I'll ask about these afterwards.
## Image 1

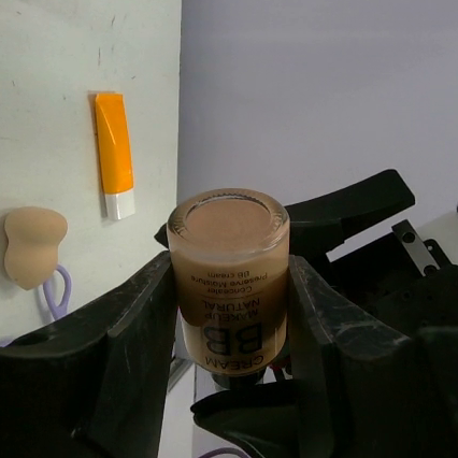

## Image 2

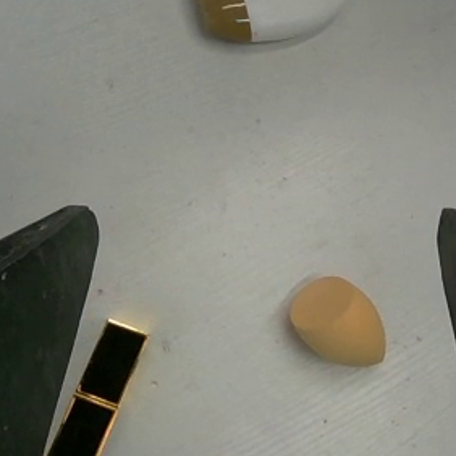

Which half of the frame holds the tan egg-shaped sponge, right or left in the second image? right
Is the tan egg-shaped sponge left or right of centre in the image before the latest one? left
